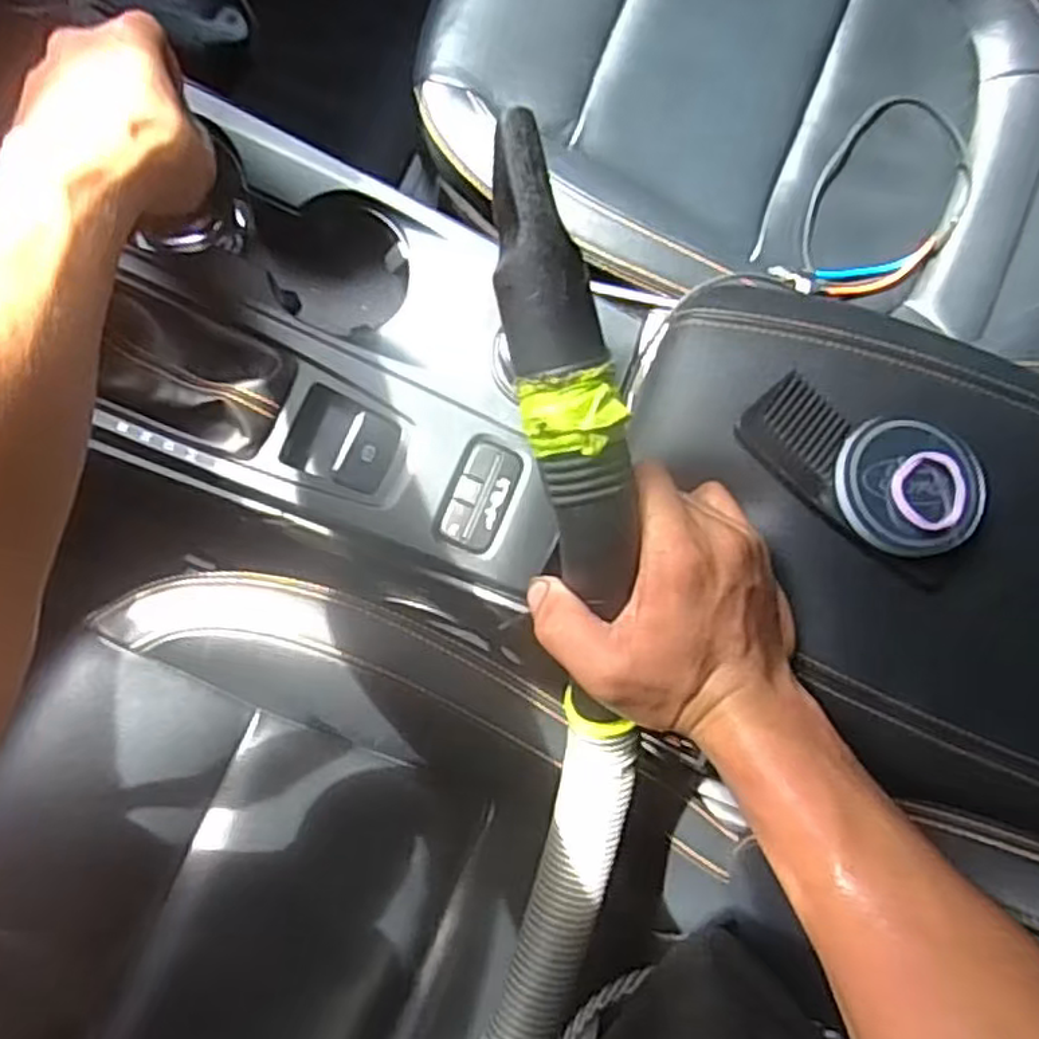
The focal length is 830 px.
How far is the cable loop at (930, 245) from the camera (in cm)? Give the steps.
Endpoints: (931, 102), (825, 295)
Actual size: about 17.8 cm
Size in the image = sqrt((931 - 825)^2 + (295 - 102)^2) = 220 px
Distance = focal length * actual size / size in the image = 830 * 17.8 / 220 = 67.2 cm
